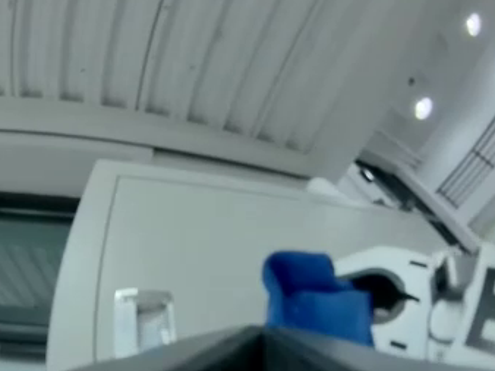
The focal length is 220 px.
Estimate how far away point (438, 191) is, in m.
4.477
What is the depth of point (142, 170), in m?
0.253
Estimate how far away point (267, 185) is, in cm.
34.9
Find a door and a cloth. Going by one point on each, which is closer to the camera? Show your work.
Door: pixel (196, 247), depth ≈ 20.8 cm
Cloth: pixel (312, 299), depth ≈ 15.7 cm
Comparison: 15.7 < 20.8
Closer to the camera: cloth
